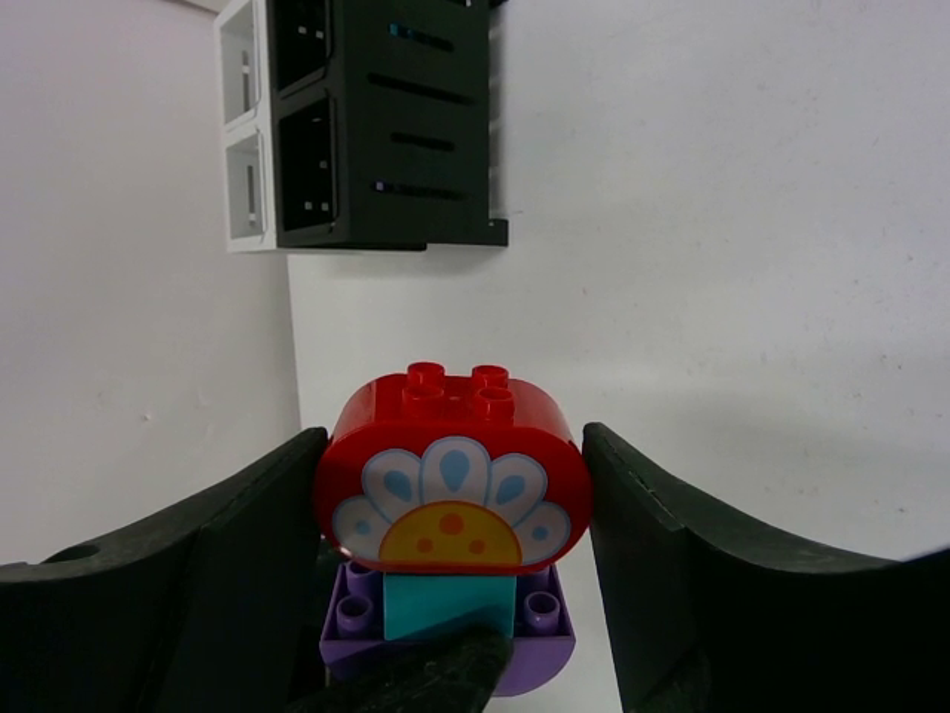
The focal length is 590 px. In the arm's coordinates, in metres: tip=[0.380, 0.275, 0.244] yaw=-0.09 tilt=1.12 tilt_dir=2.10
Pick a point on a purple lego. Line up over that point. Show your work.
Purple lego: at (351, 639)
Spot straight below the gripper: (803, 382)
Offset right in the picture ≈ -0.010 m
Offset up in the picture ≈ -0.048 m
Picture right, in the arm's axes = (cos(yaw), sin(yaw)) = (cos(-0.09), sin(-0.09)) = (0.996, -0.090)
Picture up, in the arm's axes = (-sin(yaw), cos(yaw)) = (0.090, 0.996)
Move = offset right × picture right + offset up × picture up = -0.010 × (0.996, -0.090) + (-0.048) × (0.090, 0.996) = (-0.014, -0.047) m
New position = tip + move = (0.380, 0.275) + (-0.014, -0.047) = (0.366, 0.228) m
Length of the move = √((-0.014)² + (-0.047)²) = 0.049 m
Lined up to begin with (within 0.02 m)? 0.049 ≥ 0.02, so no
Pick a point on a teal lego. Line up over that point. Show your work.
Teal lego: at (423, 605)
Spot straight below the gripper: (803, 382)
Offset right in the picture ≈ 0.004 m
Offset up in the picture ≈ -0.038 m
Picture right, in the arm's axes = (cos(yaw), sin(yaw)) = (cos(-0.09), sin(-0.09)) = (0.996, -0.090)
Picture up, in the arm's axes = (-sin(yaw), cos(yaw)) = (0.090, 0.996)
Move = offset right × picture right + offset up × picture up = 0.004 × (0.996, -0.090) + (-0.038) × (0.090, 0.996) = (0.001, -0.038) m
New position = tip + move = (0.380, 0.275) + (0.001, -0.038) = (0.381, 0.237) m
Length of the move = √(0.001² + (-0.038)²) = 0.038 m
Lined up to begin with (within 0.02 m)? 0.038 ≥ 0.02, so no
